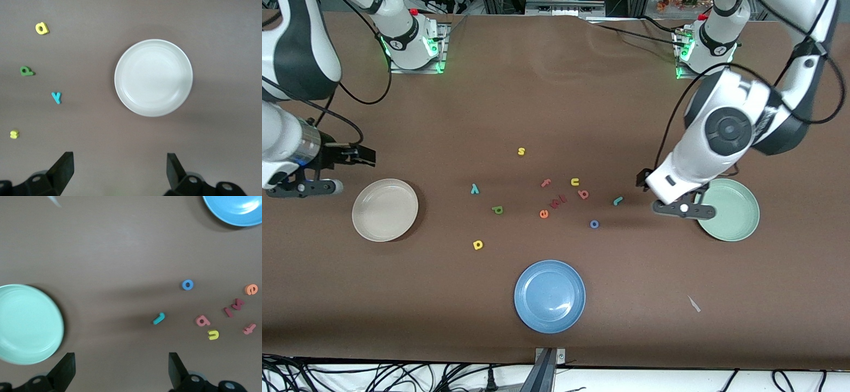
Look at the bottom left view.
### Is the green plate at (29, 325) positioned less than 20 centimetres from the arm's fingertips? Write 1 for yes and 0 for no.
0

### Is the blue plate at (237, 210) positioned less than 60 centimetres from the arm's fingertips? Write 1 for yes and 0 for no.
1

